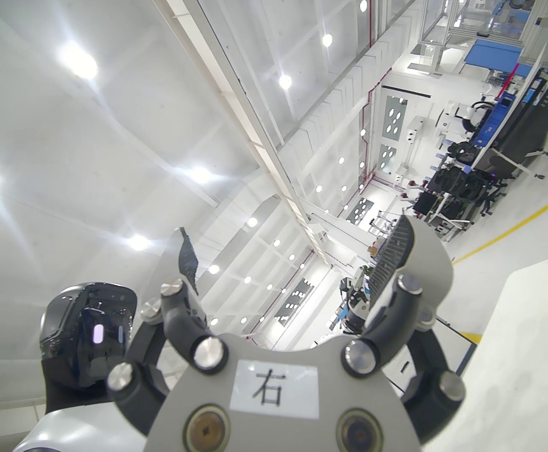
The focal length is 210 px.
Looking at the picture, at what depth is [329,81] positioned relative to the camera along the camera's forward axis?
6802 mm

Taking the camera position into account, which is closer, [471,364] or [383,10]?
[471,364]

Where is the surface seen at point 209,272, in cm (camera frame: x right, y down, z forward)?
(-189.0, 166.9, 566.3)

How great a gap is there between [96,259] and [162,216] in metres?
2.042

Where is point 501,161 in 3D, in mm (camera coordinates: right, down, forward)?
(3497, -808, 2964)

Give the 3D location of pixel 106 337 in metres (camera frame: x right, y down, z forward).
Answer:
(-0.368, 0.267, 0.399)

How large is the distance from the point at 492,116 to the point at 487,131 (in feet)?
0.654

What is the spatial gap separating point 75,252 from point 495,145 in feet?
27.606

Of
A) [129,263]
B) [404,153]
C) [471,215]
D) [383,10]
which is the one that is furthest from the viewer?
[404,153]

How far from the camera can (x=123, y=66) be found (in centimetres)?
378.7

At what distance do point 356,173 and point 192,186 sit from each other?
669.1 centimetres

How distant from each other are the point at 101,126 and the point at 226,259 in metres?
4.281

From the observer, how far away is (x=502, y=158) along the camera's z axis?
2922 mm

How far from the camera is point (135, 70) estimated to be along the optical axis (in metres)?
3.942

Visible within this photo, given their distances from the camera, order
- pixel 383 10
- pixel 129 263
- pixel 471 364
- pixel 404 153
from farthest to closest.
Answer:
pixel 404 153
pixel 383 10
pixel 129 263
pixel 471 364

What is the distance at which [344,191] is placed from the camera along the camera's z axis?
8737 mm

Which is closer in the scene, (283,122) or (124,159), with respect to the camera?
(124,159)

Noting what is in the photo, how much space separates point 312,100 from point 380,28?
347.9cm

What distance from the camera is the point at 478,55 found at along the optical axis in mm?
4716

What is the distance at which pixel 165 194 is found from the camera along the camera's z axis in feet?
17.625

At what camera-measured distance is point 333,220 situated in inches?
255.85

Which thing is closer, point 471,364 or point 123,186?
point 471,364

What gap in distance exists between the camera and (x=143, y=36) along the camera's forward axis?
3.734 meters
